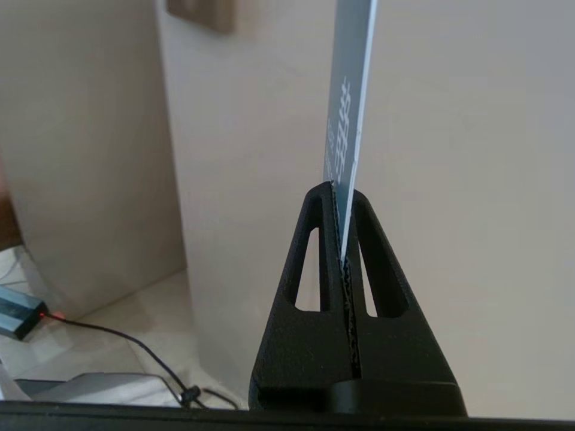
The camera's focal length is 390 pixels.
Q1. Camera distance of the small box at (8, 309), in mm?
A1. 973 millimeters.

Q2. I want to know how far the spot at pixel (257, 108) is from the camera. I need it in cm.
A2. 41.3 centimeters.

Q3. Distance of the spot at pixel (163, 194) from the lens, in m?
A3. 1.009 meters.

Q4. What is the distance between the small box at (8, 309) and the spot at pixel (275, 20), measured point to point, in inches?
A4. 40.1 inches.

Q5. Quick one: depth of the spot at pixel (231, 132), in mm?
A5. 455 millimeters.

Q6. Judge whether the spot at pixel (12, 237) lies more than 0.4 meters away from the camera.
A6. Yes.

